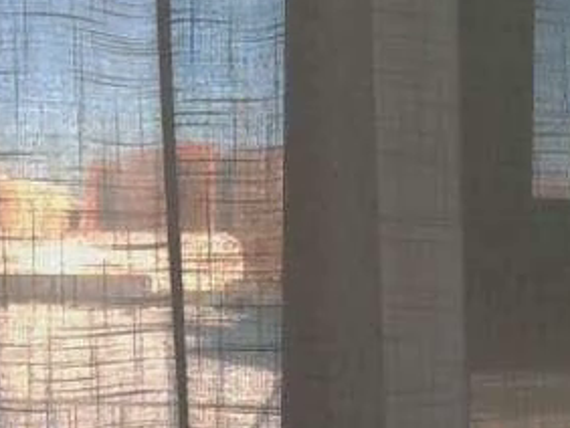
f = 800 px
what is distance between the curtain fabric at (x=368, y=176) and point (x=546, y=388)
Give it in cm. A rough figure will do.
18

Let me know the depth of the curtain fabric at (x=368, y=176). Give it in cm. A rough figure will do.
50

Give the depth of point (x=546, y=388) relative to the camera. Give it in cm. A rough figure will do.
51

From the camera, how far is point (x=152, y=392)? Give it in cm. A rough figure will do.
52

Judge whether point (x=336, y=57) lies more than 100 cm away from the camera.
Nope

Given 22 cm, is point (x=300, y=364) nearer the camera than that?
Nope

